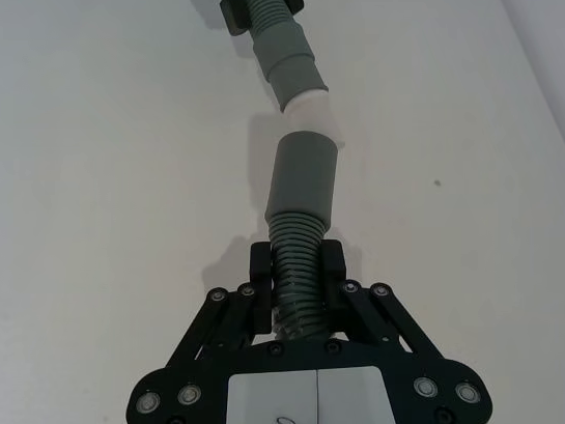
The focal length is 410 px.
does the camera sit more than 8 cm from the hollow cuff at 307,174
Yes.

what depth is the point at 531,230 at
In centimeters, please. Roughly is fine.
Close to 27 cm.

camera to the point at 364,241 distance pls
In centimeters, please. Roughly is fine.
Approximately 24 cm.

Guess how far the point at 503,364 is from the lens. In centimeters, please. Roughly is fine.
Depth: 24 cm.

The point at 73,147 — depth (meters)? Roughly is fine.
About 0.22 m.

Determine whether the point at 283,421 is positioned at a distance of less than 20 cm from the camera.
Yes.

